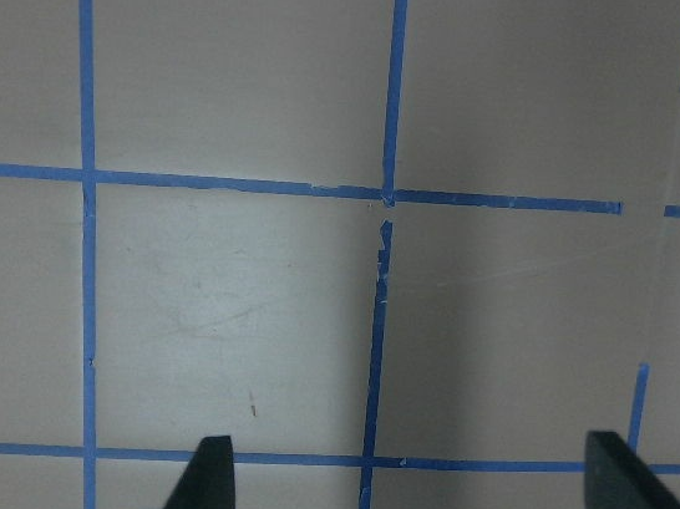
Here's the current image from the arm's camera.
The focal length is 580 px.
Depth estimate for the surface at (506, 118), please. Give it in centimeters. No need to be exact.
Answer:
46
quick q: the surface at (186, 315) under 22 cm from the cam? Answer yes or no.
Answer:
No
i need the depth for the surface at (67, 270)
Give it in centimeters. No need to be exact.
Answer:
48
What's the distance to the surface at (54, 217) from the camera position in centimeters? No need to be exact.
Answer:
47
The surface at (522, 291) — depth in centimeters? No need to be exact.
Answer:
49
